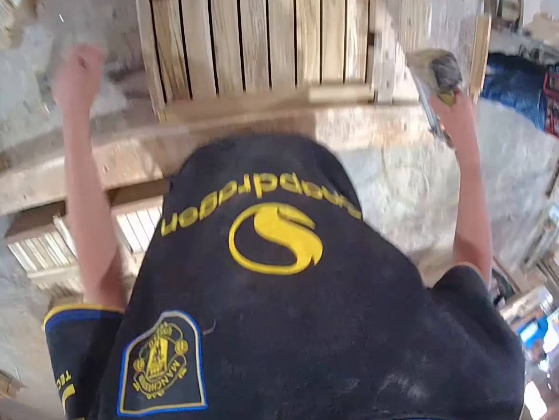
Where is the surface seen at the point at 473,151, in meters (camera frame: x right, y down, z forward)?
(0.331, -0.101, 0.406)

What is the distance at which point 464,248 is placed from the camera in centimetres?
40.5

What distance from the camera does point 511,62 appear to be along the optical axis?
0.887 metres

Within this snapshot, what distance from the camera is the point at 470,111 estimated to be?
0.400 m

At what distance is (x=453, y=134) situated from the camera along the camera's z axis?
425 mm

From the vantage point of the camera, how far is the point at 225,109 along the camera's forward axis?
529 mm

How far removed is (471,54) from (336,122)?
442mm

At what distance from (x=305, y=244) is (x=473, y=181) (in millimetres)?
366

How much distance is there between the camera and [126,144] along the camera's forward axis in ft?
1.664

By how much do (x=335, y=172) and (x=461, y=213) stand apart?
0.232 m

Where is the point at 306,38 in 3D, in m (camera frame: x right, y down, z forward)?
(0.048, -0.322, 0.473)

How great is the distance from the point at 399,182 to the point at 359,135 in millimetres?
1312

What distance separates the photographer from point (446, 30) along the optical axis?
20.01 inches

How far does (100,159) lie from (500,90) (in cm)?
145.3

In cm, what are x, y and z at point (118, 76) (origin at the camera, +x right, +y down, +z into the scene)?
(-31.1, -25.4, 44.8)

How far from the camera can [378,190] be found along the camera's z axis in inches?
69.70

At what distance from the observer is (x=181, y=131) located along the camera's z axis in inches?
20.41

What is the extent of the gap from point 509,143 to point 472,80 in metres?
1.783
